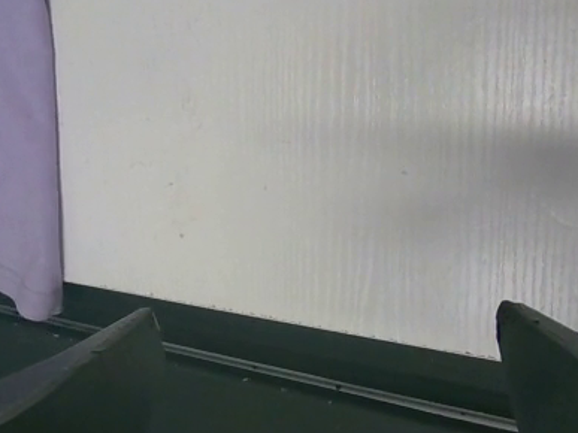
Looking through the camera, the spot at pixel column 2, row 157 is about 0.381 meters away.
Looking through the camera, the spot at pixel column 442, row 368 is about 0.265 meters away.
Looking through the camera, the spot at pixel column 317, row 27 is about 0.261 meters away.
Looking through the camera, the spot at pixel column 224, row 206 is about 0.306 meters away.
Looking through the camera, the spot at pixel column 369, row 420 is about 0.288 meters away.
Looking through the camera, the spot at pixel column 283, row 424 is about 0.315 meters away.
